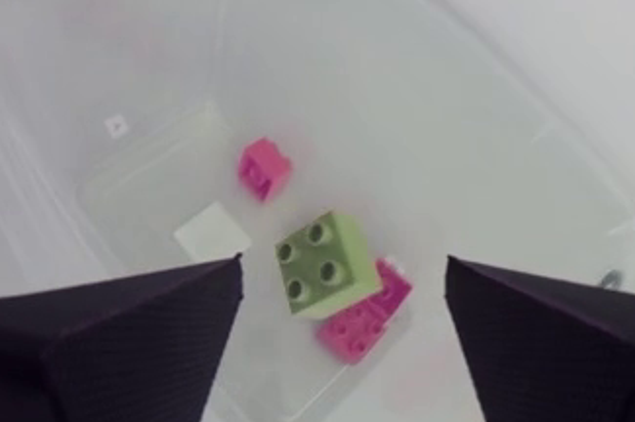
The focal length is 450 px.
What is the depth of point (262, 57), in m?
0.39
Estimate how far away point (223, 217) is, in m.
0.30
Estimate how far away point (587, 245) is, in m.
0.40
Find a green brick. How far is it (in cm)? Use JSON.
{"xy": [331, 276], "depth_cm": 24.7}
